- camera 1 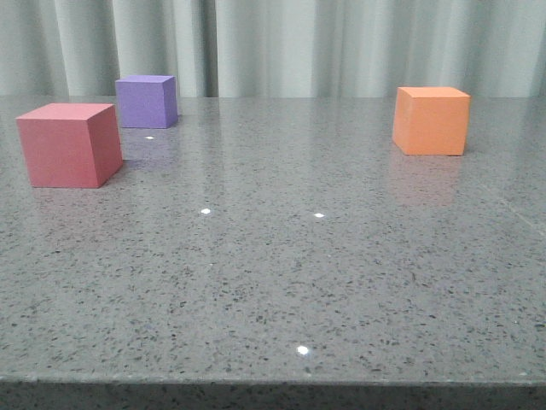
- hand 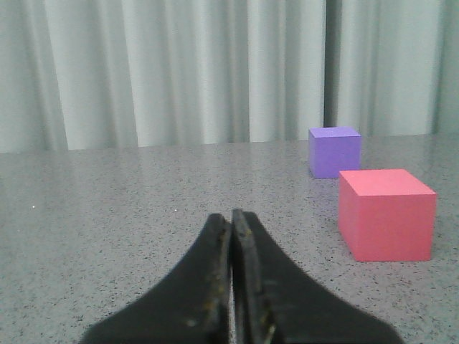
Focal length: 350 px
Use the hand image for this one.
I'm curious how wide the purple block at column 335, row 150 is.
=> About 2.7 inches
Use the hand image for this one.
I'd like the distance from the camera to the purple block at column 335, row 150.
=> About 18.8 inches
